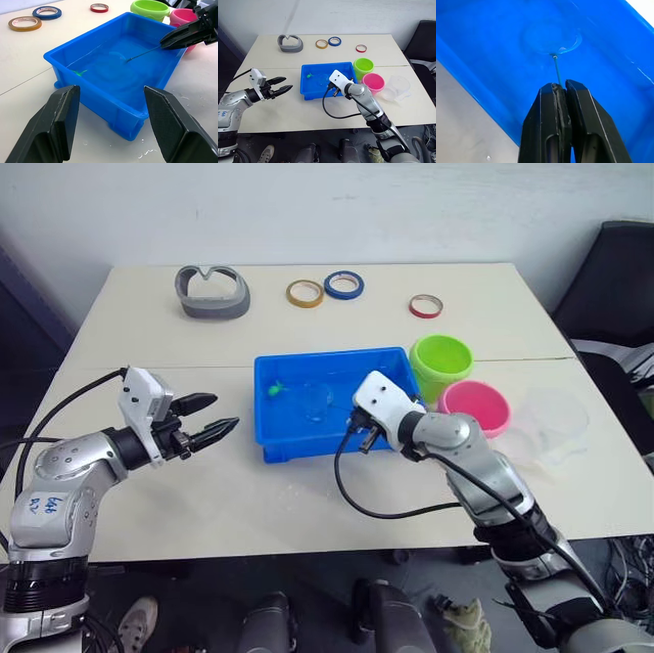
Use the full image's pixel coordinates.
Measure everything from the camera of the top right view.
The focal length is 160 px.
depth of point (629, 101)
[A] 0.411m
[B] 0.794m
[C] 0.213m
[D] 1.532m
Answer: [C]
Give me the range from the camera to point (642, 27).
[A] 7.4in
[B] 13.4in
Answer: [A]
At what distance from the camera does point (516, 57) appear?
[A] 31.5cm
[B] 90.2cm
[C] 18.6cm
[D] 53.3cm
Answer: [C]
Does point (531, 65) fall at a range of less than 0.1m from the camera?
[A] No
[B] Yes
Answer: [A]
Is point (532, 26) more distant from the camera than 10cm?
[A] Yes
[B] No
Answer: [A]
